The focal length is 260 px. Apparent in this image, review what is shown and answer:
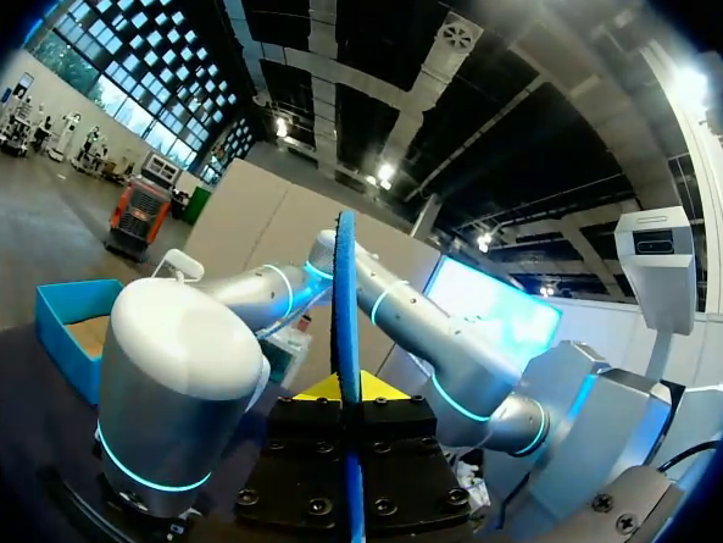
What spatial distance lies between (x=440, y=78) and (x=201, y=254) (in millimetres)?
4634

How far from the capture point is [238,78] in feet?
17.969

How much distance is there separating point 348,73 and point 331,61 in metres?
0.467

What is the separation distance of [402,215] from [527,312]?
21.091 ft

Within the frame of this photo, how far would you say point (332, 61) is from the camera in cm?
403.0

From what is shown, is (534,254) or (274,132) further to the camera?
(274,132)

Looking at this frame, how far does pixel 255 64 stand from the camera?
4.733 metres

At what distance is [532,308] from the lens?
1523 mm

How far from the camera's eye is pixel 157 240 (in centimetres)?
377.1

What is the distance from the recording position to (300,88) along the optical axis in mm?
5379

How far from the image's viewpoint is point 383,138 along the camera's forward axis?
19.967 feet

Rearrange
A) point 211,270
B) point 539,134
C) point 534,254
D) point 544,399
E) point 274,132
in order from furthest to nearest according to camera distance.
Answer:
point 274,132, point 534,254, point 539,134, point 211,270, point 544,399

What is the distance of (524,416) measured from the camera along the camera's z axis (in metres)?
0.339

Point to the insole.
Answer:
(344, 305)

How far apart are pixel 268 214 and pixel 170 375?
2485 millimetres

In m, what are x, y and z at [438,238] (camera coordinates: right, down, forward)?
(2.388, -1.021, 7.725)

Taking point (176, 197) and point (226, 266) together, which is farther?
point (176, 197)

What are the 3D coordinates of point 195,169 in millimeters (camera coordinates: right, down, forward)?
(-5136, -3217, 6360)
